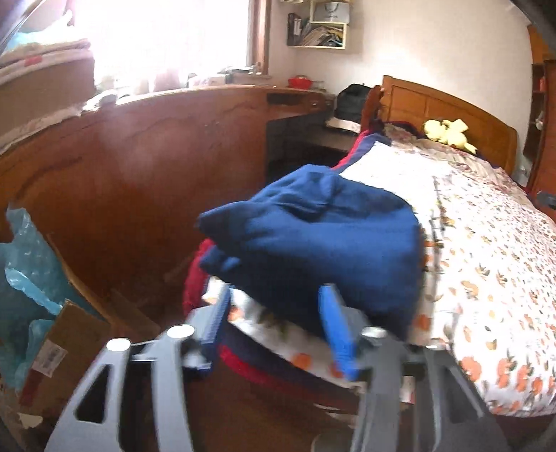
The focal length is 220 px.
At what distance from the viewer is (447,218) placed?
46.2cm

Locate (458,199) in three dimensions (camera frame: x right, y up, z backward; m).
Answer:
(0.647, 0.102, -0.590)

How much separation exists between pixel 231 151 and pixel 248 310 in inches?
30.70

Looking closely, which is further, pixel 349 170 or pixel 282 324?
pixel 349 170

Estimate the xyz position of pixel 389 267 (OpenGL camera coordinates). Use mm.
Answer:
(113, -41, -200)

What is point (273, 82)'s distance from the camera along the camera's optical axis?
1629 mm

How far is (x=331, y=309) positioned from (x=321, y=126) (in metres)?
1.736

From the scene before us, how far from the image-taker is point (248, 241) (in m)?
0.190

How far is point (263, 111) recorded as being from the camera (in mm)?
986

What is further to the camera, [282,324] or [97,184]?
[97,184]

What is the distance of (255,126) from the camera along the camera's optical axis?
0.970 meters

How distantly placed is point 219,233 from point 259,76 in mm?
1701

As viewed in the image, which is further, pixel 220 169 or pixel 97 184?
pixel 220 169

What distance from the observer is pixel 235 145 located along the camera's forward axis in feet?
2.940

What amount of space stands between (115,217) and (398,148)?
1.397m

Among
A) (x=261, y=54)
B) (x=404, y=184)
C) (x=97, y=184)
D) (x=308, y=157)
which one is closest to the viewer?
(x=97, y=184)

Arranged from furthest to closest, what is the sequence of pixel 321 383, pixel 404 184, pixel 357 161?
pixel 357 161, pixel 404 184, pixel 321 383

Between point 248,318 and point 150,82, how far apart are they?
984 mm

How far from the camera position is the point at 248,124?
924 millimetres

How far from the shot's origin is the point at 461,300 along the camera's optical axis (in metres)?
0.243

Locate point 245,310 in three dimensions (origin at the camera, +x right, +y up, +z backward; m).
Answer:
(-0.040, -0.102, -0.251)

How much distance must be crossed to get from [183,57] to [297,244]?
3.441 feet

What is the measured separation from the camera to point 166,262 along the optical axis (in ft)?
2.399
